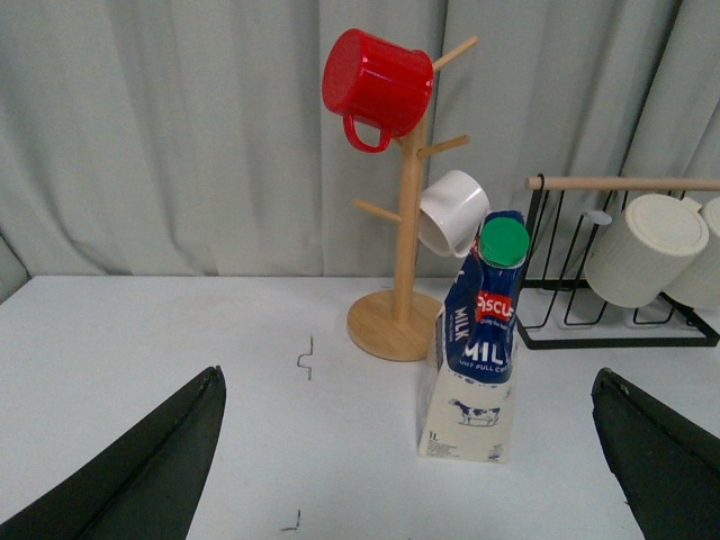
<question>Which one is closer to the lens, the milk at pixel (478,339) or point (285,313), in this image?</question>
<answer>The milk at pixel (478,339).</answer>
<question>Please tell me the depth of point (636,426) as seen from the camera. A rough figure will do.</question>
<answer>Around 9cm.</answer>
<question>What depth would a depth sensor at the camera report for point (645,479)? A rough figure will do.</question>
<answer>Around 8cm.</answer>
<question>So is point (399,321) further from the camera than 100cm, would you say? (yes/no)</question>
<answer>No.</answer>
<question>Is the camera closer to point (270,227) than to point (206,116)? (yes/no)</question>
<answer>No.</answer>
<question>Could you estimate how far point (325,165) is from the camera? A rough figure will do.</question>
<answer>Around 50cm.</answer>
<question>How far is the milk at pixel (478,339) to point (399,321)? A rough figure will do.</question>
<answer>Around 22cm.</answer>
